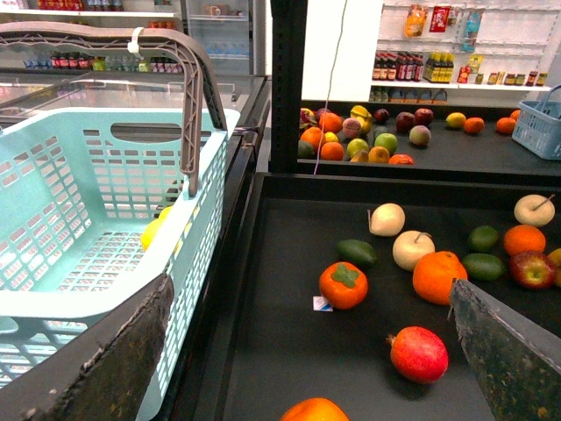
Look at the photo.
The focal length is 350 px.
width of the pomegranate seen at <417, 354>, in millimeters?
75 millimeters

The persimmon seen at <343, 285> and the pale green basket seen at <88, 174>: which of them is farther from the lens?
the persimmon

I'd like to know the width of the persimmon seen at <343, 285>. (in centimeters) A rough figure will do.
8 centimeters

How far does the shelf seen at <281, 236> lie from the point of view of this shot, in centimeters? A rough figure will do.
83 centimeters

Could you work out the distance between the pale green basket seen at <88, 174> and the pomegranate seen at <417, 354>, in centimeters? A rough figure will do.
55 centimeters

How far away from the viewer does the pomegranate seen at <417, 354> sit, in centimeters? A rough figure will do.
49 centimeters

